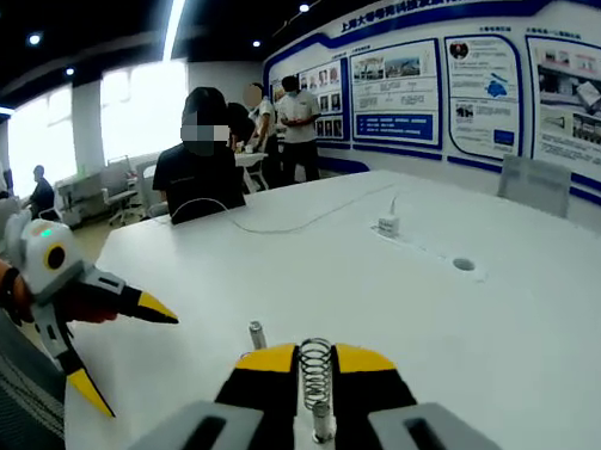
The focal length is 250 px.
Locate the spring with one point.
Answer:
(314,368)

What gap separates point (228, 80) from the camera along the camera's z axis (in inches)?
167.93

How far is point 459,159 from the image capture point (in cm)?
182.8

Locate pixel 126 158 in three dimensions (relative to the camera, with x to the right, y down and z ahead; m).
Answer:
(-3.079, -1.164, 3.527)

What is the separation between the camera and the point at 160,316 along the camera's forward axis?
0.717 ft

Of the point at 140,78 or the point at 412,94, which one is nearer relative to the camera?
the point at 412,94

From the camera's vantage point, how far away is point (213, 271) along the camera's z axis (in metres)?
0.397

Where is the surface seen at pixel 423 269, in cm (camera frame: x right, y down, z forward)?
(19.3, 7.0, 35.7)

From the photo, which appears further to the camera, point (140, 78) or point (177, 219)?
point (140, 78)

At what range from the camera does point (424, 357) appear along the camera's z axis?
0.679ft

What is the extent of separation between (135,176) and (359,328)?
454.3cm

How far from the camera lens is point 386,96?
7.453 feet

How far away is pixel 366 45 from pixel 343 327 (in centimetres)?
299.1

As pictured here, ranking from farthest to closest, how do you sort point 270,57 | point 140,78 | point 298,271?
1. point 270,57
2. point 140,78
3. point 298,271

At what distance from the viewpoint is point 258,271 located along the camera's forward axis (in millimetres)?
391

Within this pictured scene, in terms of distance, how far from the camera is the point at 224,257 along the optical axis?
1.450 feet

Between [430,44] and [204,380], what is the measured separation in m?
2.610

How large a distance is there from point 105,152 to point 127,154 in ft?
1.461
